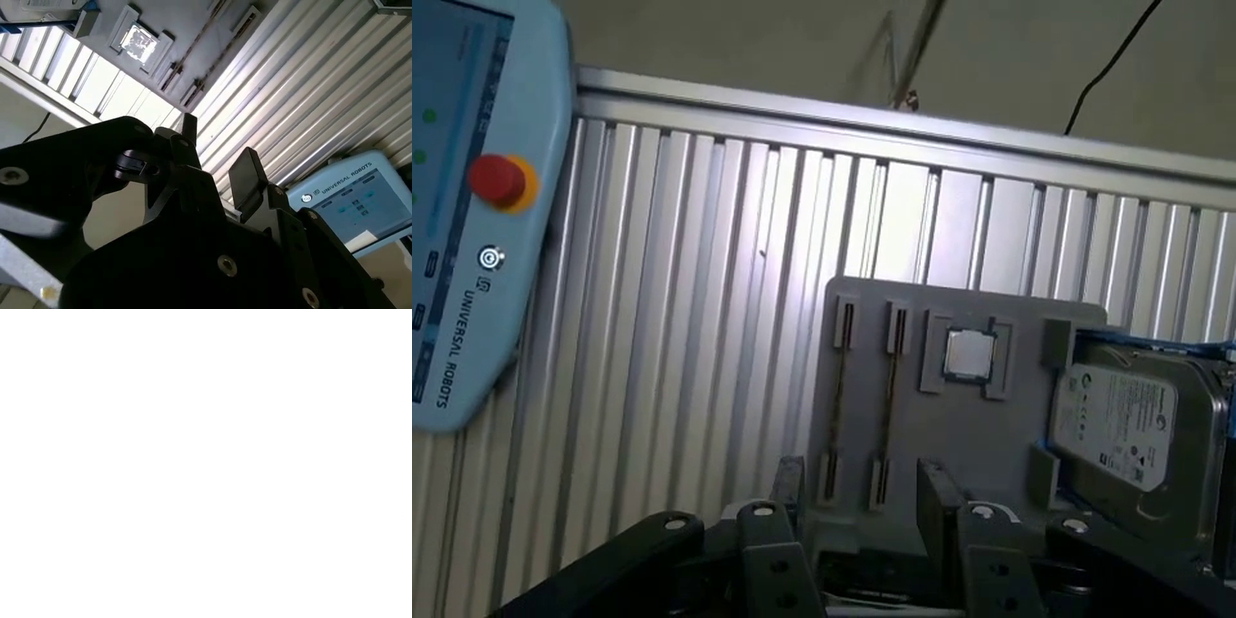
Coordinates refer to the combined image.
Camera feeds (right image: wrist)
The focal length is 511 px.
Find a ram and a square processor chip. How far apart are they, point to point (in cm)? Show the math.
Ram: at (889, 399), depth ≈ 36.2 cm
Square processor chip: at (968, 349), depth ≈ 35.3 cm
Difference across the image ≈ 6.5 cm
Depth difference = 36.2 − 35.3 = 0.9 cm
Total distance = √(difference across the image² + depth difference²) = √(6.5² + 0.9²) = 6.6 cm
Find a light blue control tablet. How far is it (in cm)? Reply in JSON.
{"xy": [470, 193], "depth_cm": 32.8}
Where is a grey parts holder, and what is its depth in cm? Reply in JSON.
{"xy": [927, 424], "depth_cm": 36.5}
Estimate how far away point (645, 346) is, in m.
0.37
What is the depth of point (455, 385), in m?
0.33
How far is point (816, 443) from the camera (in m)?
0.37
